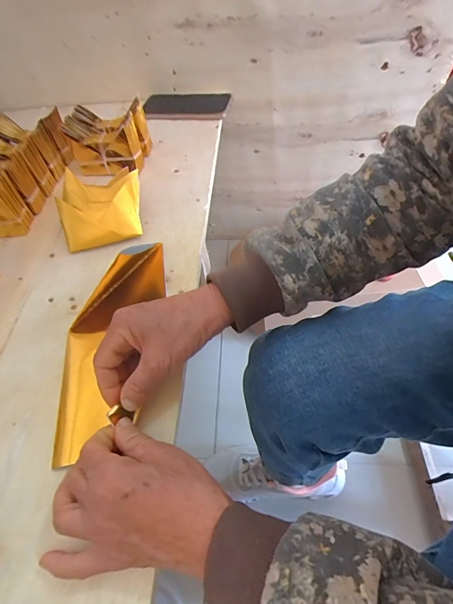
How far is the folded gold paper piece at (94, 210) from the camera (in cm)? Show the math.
Edge pixels: (57, 208), (140, 208)
True size ~ 10.7 cm
Apparent size = 140 - 57 = 83 px
Focal length ~ 350 px
Distance from the camera = focal length * true size / apparent size = 350 * 10.7 / 83 = 45.1 cm
